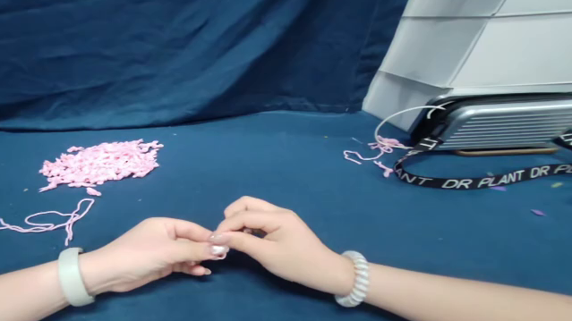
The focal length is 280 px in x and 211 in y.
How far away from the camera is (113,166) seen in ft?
1.322

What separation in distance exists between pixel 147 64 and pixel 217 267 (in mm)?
563

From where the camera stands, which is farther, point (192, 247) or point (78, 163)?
point (78, 163)

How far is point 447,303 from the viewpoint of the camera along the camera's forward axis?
0.251m

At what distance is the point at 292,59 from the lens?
2.188ft

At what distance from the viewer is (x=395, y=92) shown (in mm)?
730

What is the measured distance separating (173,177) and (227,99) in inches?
12.79

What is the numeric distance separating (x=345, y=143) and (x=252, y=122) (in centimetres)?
21.7

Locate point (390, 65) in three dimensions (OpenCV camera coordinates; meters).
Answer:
(0.199, -0.261, 0.717)

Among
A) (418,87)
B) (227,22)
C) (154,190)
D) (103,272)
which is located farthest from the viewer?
(418,87)

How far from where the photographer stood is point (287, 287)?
0.886 ft

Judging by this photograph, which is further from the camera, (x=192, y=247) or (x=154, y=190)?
(x=154, y=190)

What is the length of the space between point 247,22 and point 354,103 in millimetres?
357

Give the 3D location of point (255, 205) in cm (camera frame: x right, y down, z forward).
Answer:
(-2.9, 5.7, 27.4)

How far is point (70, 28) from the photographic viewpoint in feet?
1.515

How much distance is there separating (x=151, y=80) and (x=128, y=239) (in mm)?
518

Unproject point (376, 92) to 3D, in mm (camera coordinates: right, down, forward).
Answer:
(191, -207, 776)

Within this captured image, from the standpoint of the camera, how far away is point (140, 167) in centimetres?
41.6

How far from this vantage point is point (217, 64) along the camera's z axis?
23.22 inches

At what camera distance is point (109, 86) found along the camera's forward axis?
1.845 feet

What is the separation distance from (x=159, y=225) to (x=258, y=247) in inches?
3.69

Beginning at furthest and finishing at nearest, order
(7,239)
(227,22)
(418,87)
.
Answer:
(418,87)
(227,22)
(7,239)

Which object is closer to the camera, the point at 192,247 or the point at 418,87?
the point at 192,247
